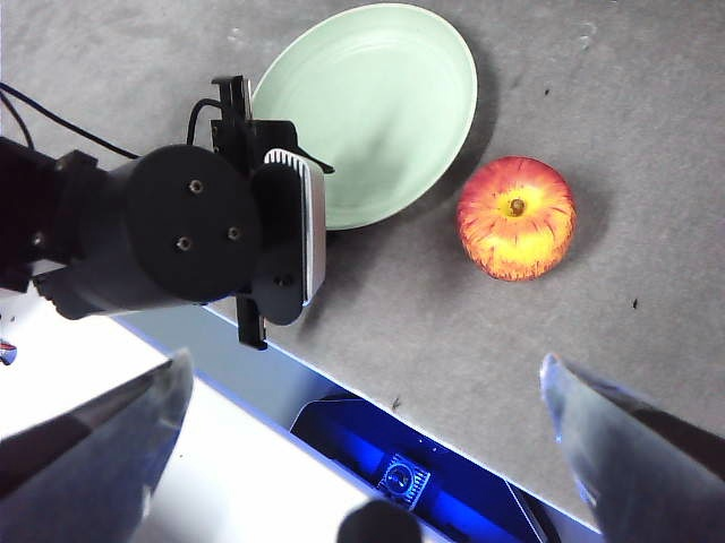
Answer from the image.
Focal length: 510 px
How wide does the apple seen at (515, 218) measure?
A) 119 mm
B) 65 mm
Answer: B
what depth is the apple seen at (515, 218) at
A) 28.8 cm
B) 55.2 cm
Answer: A
